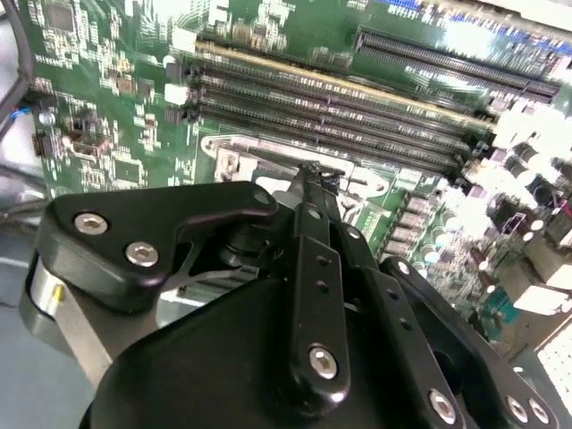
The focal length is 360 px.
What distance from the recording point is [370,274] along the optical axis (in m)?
0.097

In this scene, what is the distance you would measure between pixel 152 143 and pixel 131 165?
2.0cm

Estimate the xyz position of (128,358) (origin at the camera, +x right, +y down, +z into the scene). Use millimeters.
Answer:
(-25, 23, 56)

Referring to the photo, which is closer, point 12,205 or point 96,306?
point 96,306

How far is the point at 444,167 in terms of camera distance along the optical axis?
0.180 m

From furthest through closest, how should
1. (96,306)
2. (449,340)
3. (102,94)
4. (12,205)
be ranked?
(12,205)
(102,94)
(449,340)
(96,306)

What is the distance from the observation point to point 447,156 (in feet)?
0.577

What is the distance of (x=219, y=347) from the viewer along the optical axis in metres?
0.065

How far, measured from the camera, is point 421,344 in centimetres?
7.8

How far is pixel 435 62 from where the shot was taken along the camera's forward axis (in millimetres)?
148

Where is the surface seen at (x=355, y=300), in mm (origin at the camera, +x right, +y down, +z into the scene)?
(19, 24, 97)

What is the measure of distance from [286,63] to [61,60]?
0.109 meters

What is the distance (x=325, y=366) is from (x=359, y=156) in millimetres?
137

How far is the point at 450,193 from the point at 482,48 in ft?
0.242

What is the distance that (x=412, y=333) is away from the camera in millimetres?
80

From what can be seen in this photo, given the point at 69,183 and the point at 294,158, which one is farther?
the point at 69,183

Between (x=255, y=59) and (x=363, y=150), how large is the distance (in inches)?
2.69

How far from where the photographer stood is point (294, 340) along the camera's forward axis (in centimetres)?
6.4

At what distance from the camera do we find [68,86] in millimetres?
176

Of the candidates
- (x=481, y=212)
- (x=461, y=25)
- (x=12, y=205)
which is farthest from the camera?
(x=12, y=205)

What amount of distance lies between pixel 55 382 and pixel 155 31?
188mm

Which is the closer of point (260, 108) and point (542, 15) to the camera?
point (542, 15)

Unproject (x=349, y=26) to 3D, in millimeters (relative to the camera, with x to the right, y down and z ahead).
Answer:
(28, -80, 150)
